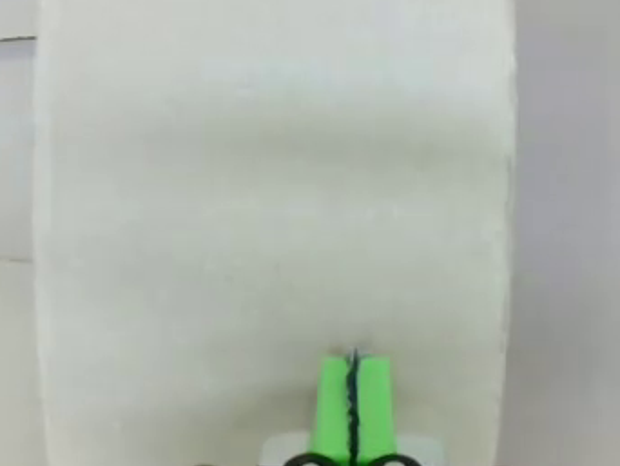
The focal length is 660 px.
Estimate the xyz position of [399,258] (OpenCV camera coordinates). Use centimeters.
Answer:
(2.1, 0.6, 14.9)

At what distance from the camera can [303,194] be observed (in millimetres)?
149

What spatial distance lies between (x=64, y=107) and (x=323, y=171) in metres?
0.073

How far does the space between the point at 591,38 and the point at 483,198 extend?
0.528 ft

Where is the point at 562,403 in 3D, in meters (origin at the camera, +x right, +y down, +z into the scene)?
(0.115, 0.078, 0.273)

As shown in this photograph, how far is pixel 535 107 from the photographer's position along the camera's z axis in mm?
262

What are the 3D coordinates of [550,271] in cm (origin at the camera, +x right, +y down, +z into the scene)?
(10.4, 1.7, 26.8)

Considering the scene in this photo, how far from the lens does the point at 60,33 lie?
16.1 centimetres

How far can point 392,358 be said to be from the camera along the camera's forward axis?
5.98 inches

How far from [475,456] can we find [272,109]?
0.324ft

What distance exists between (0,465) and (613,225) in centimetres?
30.8

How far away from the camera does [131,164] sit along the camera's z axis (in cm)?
15.8

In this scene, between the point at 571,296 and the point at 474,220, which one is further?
the point at 571,296

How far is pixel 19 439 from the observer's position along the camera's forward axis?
0.904 ft

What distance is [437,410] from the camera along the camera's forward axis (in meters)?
0.153

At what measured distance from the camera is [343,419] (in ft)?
0.399

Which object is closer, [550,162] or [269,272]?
[269,272]

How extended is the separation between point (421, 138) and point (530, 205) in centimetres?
13.8

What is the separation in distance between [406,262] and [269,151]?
0.041 m

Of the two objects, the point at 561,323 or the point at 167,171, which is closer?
the point at 167,171

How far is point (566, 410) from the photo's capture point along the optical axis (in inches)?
10.77
